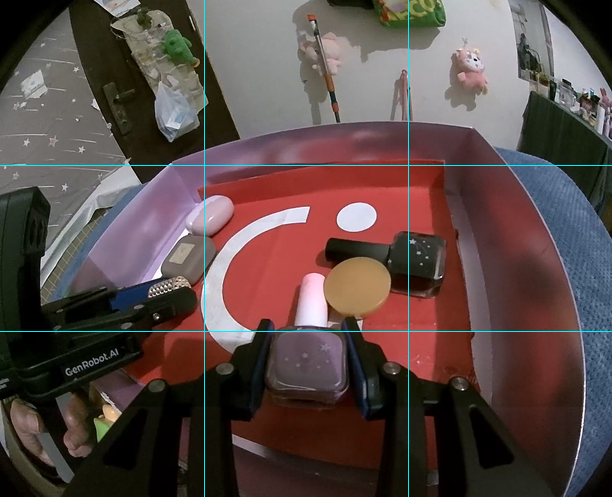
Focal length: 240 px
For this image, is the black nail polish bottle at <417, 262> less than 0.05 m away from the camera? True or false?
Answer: false
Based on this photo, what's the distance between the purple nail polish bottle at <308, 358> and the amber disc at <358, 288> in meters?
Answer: 0.050 m
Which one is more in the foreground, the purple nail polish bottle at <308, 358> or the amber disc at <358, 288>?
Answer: the purple nail polish bottle
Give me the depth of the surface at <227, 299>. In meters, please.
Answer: 0.166 m
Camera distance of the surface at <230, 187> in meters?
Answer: 0.230 m
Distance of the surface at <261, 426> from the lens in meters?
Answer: 0.103 m
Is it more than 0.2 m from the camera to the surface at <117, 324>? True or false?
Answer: false
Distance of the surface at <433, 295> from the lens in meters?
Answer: 0.124 m
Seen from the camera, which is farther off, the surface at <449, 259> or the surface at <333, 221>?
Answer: the surface at <333, 221>
